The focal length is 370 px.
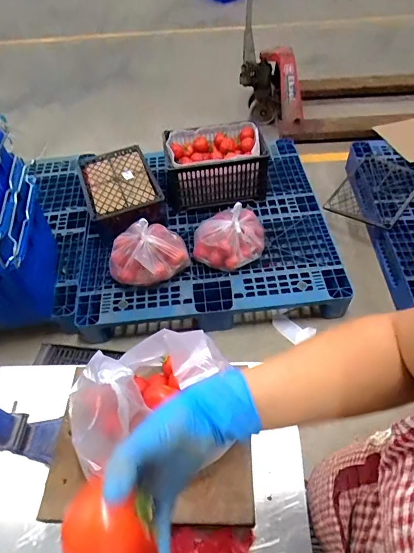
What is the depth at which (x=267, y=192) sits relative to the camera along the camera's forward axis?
6.029ft

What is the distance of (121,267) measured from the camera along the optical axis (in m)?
1.492

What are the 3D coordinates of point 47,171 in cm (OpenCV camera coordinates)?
(-89.4, -58.5, 207.5)

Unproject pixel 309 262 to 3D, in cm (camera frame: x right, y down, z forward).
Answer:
(43.5, -6.0, 156.8)

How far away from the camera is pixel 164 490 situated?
31.5cm

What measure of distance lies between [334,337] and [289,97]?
212.9cm

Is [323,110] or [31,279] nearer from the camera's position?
[31,279]

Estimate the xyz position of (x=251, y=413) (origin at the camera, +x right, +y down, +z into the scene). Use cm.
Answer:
(3.9, 12.1, 32.6)

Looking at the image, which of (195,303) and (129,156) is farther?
(129,156)

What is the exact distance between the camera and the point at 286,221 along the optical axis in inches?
67.53

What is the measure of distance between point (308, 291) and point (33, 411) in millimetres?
1045

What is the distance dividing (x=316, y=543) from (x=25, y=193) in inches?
52.19

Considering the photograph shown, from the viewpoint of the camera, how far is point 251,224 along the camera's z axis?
1566 millimetres

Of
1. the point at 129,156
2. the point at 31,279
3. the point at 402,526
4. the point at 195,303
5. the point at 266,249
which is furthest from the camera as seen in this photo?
the point at 129,156

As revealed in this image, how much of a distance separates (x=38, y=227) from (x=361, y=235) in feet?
4.619

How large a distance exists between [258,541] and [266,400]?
22.78 inches

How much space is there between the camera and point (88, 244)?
5.605ft

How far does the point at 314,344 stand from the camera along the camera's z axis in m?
0.338

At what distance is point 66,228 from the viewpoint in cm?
179.8

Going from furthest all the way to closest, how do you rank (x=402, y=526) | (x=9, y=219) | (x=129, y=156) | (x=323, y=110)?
(x=323, y=110) → (x=129, y=156) → (x=9, y=219) → (x=402, y=526)

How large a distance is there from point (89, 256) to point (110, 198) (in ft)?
0.903

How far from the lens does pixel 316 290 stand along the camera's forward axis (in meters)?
1.481
